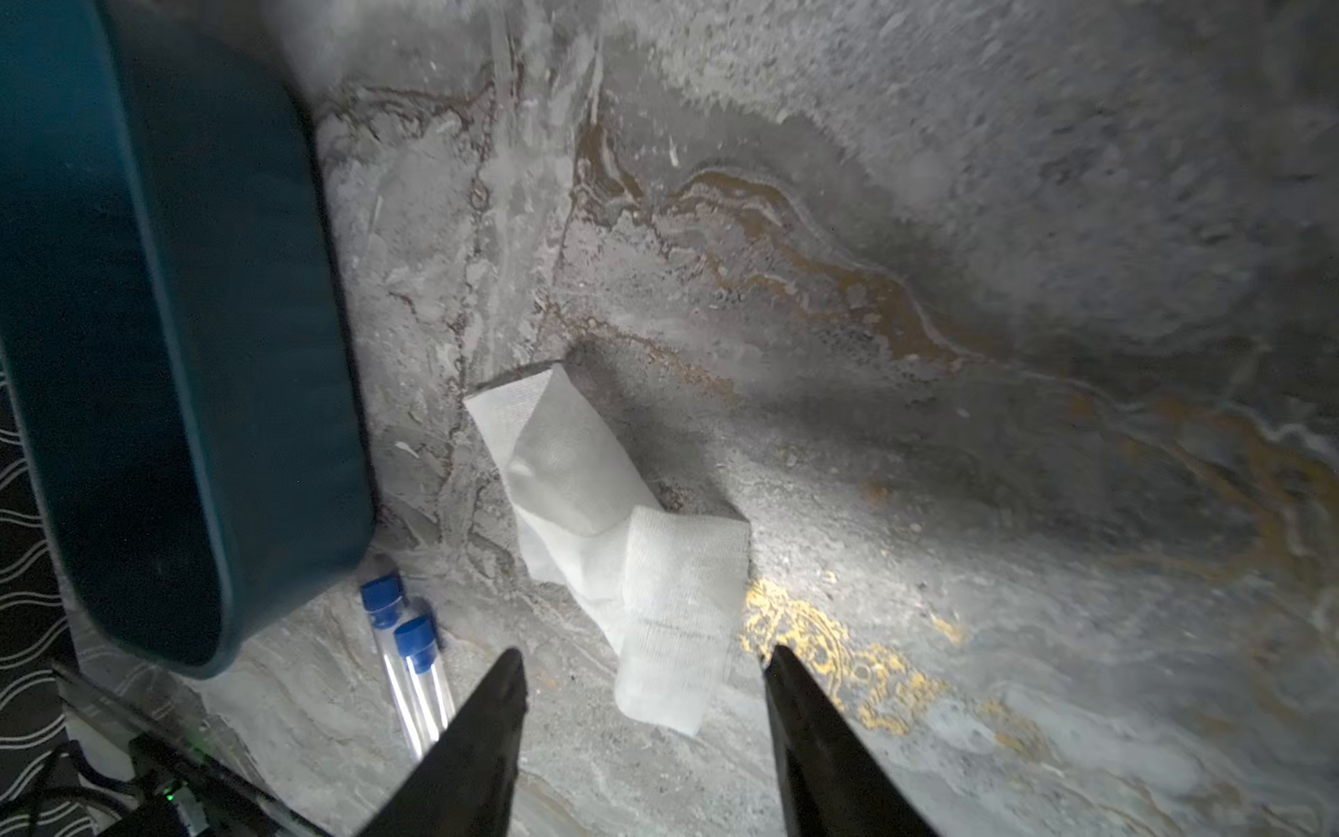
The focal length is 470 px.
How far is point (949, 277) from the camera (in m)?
0.115
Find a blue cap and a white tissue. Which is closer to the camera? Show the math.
Blue cap: pixel (415, 635), depth ≈ 21.1 cm
White tissue: pixel (662, 612), depth ≈ 14.3 cm
Comparison: 14.3 < 21.1
Answer: white tissue
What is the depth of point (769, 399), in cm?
13.8
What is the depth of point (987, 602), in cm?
12.2
